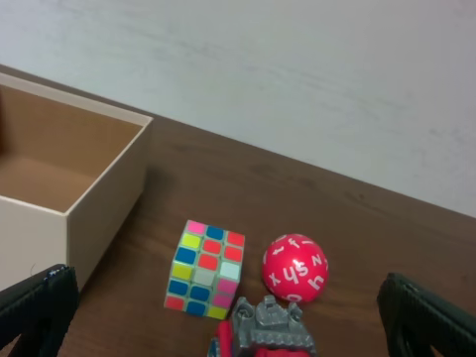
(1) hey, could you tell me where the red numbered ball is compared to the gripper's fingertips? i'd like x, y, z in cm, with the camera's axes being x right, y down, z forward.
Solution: (6.4, 4.6, 19.1)
